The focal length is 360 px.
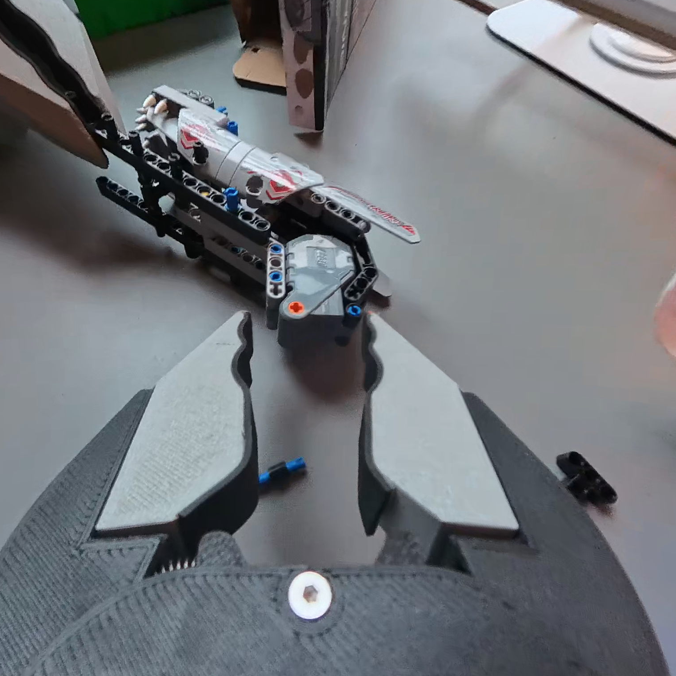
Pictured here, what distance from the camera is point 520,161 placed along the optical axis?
26.7 cm

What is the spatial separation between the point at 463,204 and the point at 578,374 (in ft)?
0.403

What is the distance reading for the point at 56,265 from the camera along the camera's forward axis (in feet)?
0.635

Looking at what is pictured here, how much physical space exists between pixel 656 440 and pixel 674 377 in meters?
0.039

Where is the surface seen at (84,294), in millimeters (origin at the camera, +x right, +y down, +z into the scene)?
(-141, -23, 187)

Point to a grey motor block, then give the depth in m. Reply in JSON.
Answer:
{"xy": [316, 287], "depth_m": 0.146}

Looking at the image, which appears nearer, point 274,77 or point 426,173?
point 426,173

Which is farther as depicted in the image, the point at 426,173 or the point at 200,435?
the point at 426,173

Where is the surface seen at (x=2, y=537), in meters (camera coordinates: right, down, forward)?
(-0.136, 0.081, 0.131)

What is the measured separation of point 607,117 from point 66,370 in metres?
0.408

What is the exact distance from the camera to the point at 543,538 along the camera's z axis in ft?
0.206

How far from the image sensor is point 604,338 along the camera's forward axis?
0.663ft

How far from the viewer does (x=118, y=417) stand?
0.079 metres

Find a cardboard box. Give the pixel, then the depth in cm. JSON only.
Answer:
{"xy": [320, 15], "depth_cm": 21.0}

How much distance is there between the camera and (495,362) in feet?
0.623

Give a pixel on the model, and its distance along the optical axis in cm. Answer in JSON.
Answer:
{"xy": [242, 181], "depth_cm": 16.1}

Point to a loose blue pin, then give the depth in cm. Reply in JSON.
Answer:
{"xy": [281, 472], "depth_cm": 14.8}

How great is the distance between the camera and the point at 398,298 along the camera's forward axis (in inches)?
8.02

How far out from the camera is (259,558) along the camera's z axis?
0.452 feet

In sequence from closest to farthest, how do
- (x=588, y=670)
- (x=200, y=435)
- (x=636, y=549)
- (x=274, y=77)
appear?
(x=588, y=670) < (x=200, y=435) < (x=636, y=549) < (x=274, y=77)

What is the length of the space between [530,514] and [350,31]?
356mm
